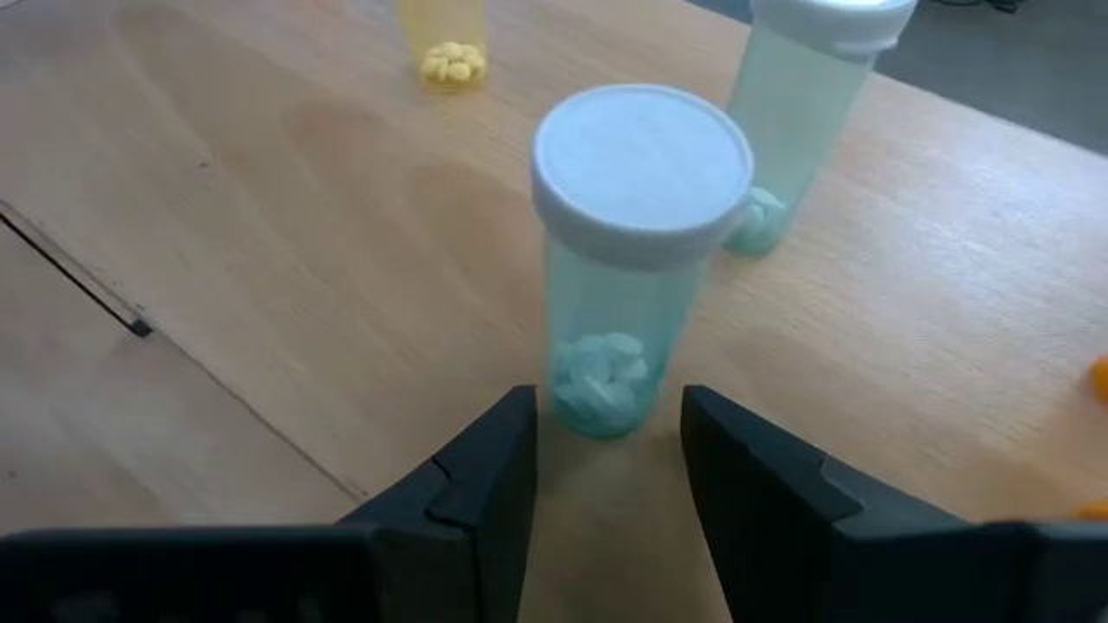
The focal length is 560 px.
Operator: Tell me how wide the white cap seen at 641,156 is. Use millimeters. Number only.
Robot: 25
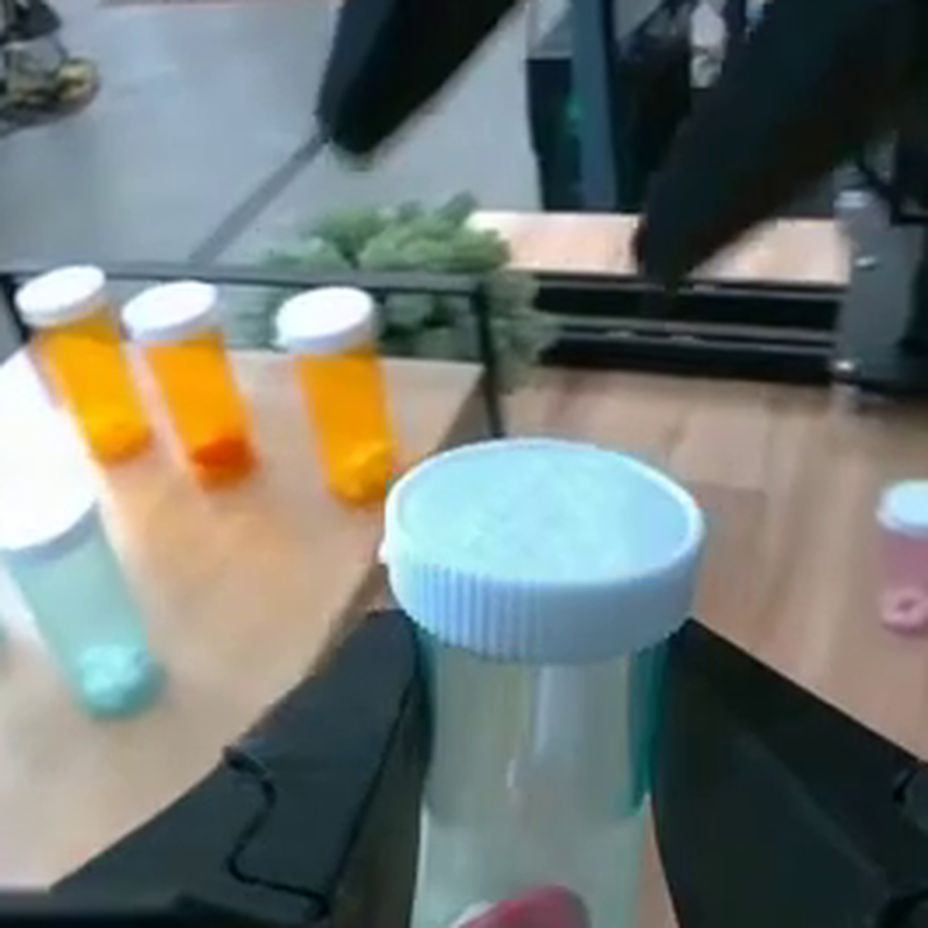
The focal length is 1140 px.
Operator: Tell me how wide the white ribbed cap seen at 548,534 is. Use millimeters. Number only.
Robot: 27
